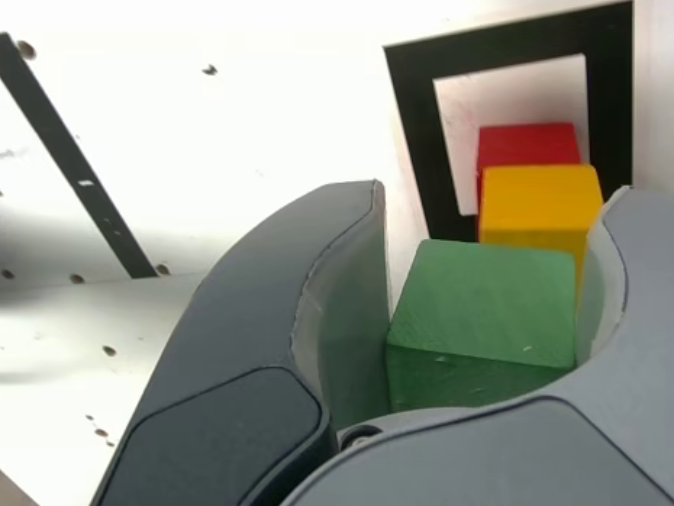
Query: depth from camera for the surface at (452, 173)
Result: approximately 26.1 centimeters
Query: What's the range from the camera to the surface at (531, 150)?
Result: approximately 22.0 centimeters
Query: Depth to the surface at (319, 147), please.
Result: approximately 26.9 centimeters
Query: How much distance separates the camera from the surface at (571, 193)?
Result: approximately 18.8 centimeters
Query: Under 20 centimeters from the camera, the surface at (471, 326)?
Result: yes
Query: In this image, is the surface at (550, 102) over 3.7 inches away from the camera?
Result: yes
